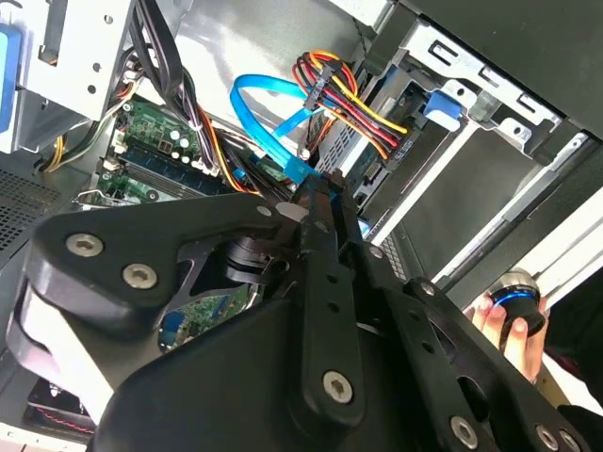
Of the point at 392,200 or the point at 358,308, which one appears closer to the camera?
the point at 358,308

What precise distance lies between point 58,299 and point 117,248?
1.4cm

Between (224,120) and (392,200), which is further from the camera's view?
(224,120)

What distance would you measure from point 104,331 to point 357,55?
0.900 ft

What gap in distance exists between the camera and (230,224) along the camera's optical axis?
0.10 m

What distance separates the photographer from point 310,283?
0.280 feet

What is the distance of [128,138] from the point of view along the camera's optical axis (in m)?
0.32

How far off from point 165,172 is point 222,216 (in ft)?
0.78

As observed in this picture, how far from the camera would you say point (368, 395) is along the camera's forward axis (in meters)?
0.07

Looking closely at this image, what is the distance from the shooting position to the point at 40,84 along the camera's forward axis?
156 millimetres

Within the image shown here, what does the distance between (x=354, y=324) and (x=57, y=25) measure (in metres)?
0.16

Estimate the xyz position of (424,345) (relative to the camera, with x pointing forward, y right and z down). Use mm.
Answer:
(85, 28, 28)

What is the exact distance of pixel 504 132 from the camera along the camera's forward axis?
0.18m

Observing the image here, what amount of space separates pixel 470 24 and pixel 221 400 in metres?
0.15

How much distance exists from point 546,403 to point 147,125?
321 mm

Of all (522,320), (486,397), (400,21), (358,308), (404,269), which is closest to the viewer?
(486,397)

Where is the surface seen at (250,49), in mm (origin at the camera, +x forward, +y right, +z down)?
(299, -40, -141)

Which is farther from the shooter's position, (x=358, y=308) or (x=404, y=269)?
(x=404, y=269)

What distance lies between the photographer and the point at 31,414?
0.31m

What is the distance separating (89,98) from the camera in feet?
0.52

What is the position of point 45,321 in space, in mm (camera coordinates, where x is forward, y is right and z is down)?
(67, -46, 18)

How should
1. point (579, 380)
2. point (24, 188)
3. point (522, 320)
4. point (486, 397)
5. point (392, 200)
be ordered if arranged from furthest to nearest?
1. point (579, 380)
2. point (522, 320)
3. point (24, 188)
4. point (392, 200)
5. point (486, 397)

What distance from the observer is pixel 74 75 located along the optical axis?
154mm
